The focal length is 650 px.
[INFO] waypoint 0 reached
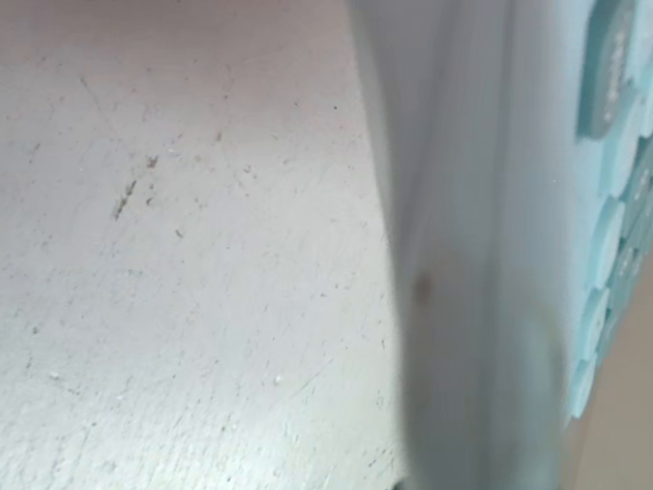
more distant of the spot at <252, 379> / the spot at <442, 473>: The spot at <252, 379>
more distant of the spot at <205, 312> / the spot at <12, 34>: The spot at <205, 312>
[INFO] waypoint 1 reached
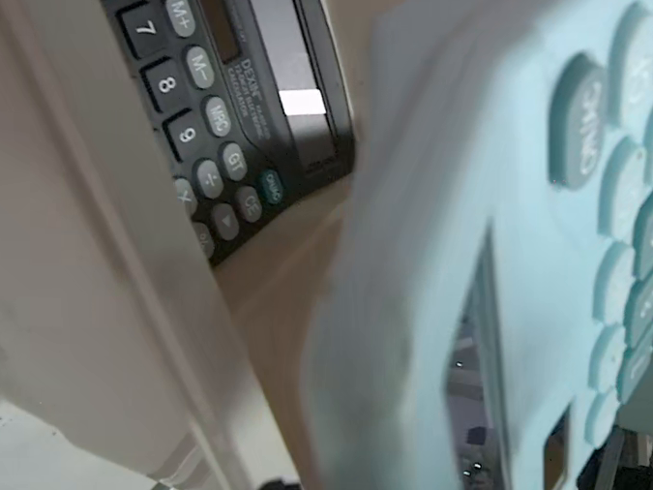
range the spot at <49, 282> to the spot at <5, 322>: 0.05 m
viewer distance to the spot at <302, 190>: 0.34 m
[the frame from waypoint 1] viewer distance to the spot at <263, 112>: 0.31 m
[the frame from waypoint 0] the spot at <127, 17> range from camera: 0.18 m
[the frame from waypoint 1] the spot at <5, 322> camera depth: 0.23 m
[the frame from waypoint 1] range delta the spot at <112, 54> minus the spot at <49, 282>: -0.06 m
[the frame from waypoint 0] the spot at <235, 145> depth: 0.21 m
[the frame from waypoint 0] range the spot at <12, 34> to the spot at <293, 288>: 0.10 m
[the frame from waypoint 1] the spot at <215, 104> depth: 0.29 m
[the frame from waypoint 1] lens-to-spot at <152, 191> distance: 0.13 m
